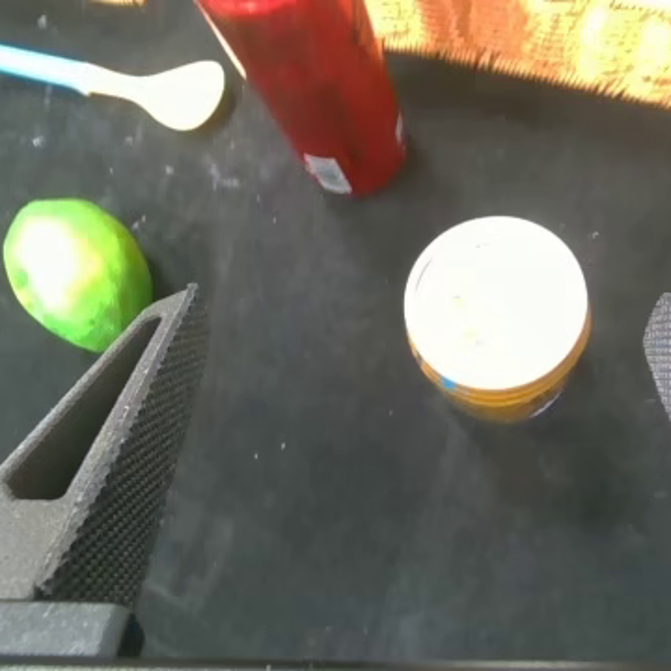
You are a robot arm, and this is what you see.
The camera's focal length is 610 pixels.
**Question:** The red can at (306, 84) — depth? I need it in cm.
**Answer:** About 23.0cm

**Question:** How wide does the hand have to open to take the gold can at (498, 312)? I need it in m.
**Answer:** About 0.063m

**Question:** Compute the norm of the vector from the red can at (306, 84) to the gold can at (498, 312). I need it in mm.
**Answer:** About 115mm

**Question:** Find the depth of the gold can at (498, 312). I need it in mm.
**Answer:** About 199mm

